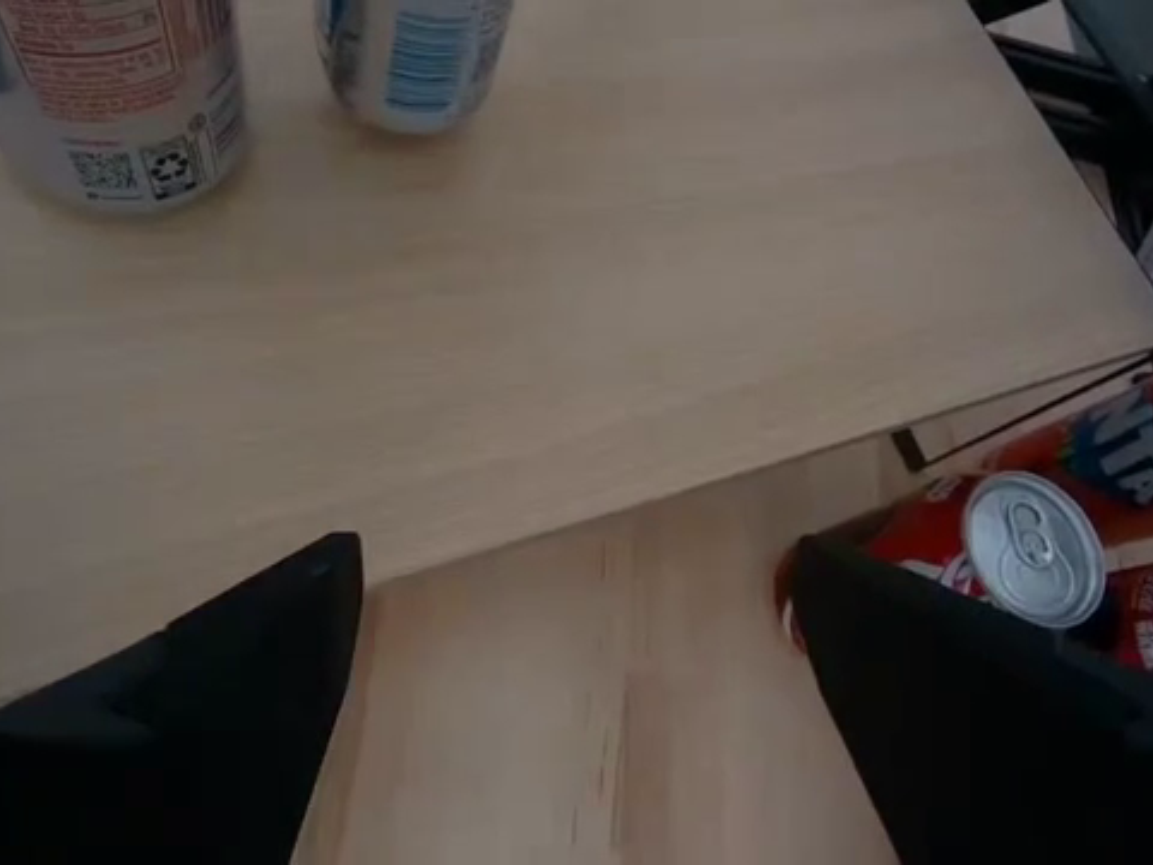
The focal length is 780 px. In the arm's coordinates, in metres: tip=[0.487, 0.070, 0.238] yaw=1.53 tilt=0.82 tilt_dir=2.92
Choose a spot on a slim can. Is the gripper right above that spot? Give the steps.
Slim can: pixel (409, 49)
Where the gripper would land: (438, 734)
Error right in the picture ≈ -0.031 m
Error up in the picture ≈ 0.146 m
Picture right, in the arm's axes = (cos(yaw), sin(yaw)) = (cos(1.53), sin(1.53)) = (0.041, 0.999)
Picture up, in the arm's axes = (-sin(yaw), cos(yaw)) = (-0.999, 0.041)
Move = error right · picture right + error up · picture up = -0.031 · (0.041, 0.999) + 0.146 · (-0.999, 0.041) = (-0.147, -0.025) m
Target = tip + move = (0.487, 0.070) + (-0.147, -0.025) = (0.340, 0.045) m
Distance to move = √((-0.147)² + (-0.025)²) = 0.149 m
Lined up (within 0.02 m)? 0.149 ≥ 0.02, so no
